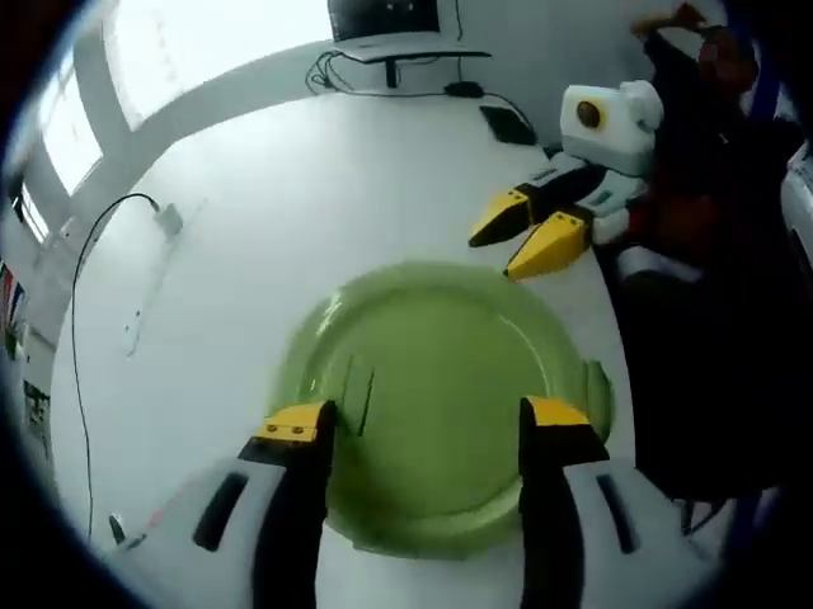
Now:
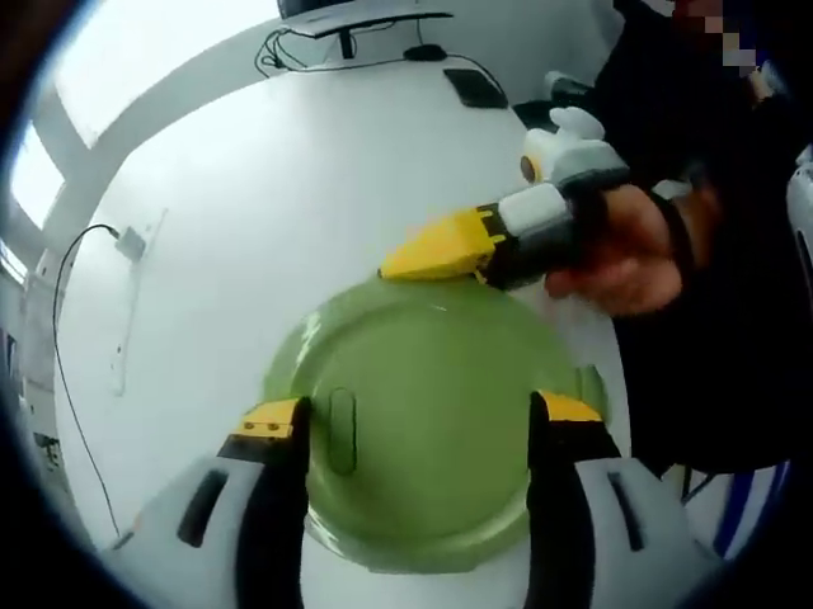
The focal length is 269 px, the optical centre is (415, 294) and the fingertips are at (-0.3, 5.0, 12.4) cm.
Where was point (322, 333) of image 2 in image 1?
[343, 308]
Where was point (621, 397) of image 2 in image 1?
[625, 393]
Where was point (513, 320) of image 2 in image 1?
[523, 310]
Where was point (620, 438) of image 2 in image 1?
[622, 434]
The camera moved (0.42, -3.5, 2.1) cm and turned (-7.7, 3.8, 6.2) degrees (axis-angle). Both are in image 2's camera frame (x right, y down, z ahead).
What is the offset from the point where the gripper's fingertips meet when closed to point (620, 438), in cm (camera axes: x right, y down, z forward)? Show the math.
Match in image 1: (622, 434)
Lens distortion: too large to triangulate
Estimated depth: about 16.2 cm
Right of the camera: about 18.5 cm
Down from the camera: about 13.0 cm
From the fingertips = (right, down, depth) - fingertips = (18.5, 13.0, 16.2) - (-0.3, 5.0, 12.4) = (18.8, 8.0, 3.8) cm
If I closed now, would that point be between the fingertips? no
